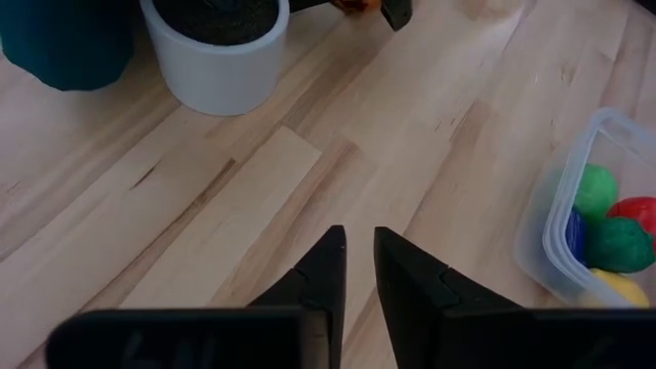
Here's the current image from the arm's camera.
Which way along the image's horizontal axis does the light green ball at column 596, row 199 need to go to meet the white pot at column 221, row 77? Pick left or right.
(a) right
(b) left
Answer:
b
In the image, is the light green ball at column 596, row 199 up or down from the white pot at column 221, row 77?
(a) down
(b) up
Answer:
a
